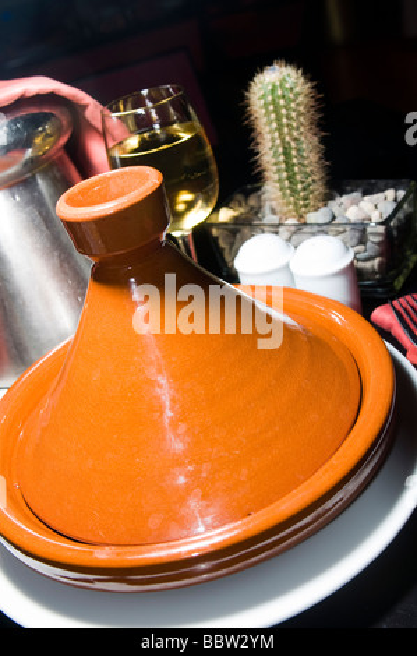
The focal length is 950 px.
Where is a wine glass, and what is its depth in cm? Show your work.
Pixel: (166, 151)
Endpoints: (134, 92), (195, 258)
Span in the image = sqrt((195 - 134)^2 + (258 - 92)^2) = 177 px
Actual span ≈ 13.7 cm
Distance = focal length * actual span / span in the image = 950 * 13.7 / 177 = 73.5 cm
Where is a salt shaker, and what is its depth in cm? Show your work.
Pixel: (327, 270)
Endpoints: (300, 244), (360, 303)
Span in the image = sqrt((360 - 300)^2 + (303 - 244)^2) = 84 px
Actual span ≈ 5.8 cm
Distance = focal length * actual span / span in the image = 950 * 5.8 / 84 = 65.6 cm
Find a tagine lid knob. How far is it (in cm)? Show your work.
Pixel: (116, 211)
Endpoints: (66, 228), (165, 194)
Span in the image = sqrt((165 - 66)^2 + (228 - 194)^2) = 105 px
Actual span ≈ 4.8 cm
Distance = focal length * actual span / span in the image = 950 * 4.8 / 105 = 43.4 cm
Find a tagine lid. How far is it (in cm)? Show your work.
Pixel: (172, 391)
Endpoints: (108, 173), (214, 539)
Span in the image = sqrt((214 - 108)^2 + (539 - 173)^2) = 381 px
Actual span ≈ 18.1 cm
Distance = focal length * actual span / span in the image = 950 * 18.1 / 381 = 45.1 cm
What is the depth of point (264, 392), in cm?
45.4
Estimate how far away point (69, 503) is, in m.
0.45
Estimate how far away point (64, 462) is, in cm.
46.2
